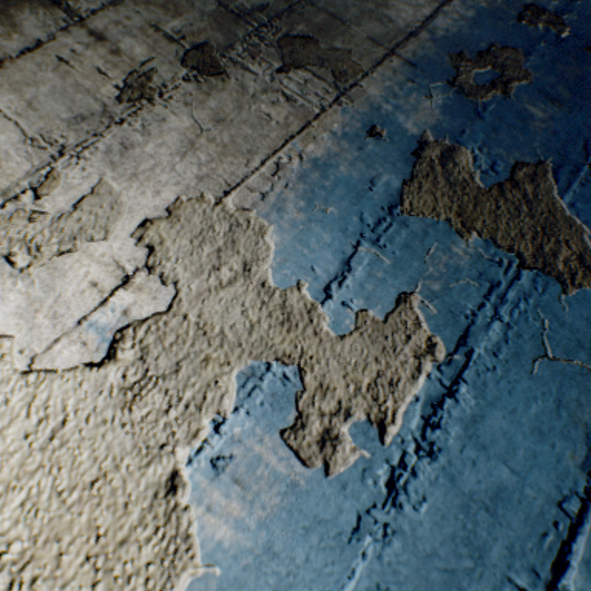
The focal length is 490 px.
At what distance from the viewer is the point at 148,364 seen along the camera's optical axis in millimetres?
957

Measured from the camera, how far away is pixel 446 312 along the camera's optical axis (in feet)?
3.77

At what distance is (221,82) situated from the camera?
52.8 inches

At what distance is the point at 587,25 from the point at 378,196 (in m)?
1.27

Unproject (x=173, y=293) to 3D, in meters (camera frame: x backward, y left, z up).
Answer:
(-1.03, 0.26, 0.01)

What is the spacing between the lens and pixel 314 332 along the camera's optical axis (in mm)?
1060

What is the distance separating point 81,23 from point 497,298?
4.32 feet

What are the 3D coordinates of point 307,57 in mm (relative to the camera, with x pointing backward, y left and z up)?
(-1457, -34, 714)

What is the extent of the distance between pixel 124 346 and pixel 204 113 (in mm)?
668

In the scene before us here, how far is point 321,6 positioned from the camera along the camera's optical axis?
1.58m

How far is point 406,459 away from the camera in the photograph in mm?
980

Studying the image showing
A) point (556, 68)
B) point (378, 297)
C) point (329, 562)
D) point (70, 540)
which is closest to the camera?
point (70, 540)

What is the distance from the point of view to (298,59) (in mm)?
1446

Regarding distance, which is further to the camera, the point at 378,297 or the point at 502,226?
the point at 502,226

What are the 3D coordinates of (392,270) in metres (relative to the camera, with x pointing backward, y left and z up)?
(-1.17, -0.23, 0.06)

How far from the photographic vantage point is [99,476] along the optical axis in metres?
0.85

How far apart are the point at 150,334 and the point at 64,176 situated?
44cm

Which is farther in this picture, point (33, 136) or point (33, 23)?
point (33, 23)

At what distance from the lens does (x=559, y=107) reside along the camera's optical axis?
5.18 ft

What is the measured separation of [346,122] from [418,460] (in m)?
0.89

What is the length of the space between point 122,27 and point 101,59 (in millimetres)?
146

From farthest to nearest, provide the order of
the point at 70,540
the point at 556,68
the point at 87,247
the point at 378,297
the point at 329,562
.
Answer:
the point at 556,68 > the point at 378,297 > the point at 87,247 > the point at 329,562 > the point at 70,540

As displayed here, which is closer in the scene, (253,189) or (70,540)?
(70,540)
